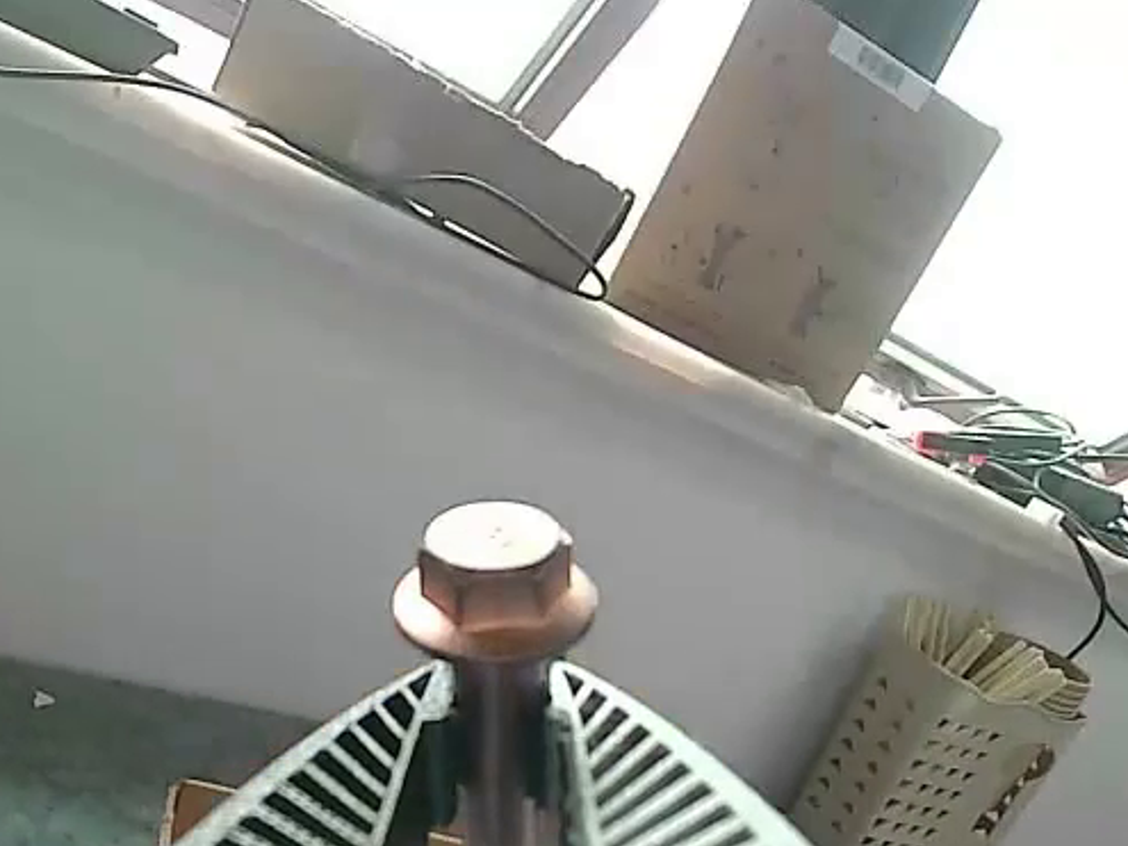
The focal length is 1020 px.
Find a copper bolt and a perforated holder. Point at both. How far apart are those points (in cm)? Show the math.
Copper bolt: at (493, 678), depth ≈ 11.8 cm
Perforated holder: at (937, 746), depth ≈ 65.7 cm
Difference across the image ≈ 30.1 cm
Depth difference = 65.7 - 11.8 = 53.9 cm
Total distance = sqrt(difference across the image^2 + depth difference^2) = sqrt(30.1^2 + 53.9^2) = 61.7 cm
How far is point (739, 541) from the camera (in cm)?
62.9
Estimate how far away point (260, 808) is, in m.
0.104
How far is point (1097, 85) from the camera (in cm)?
87.7
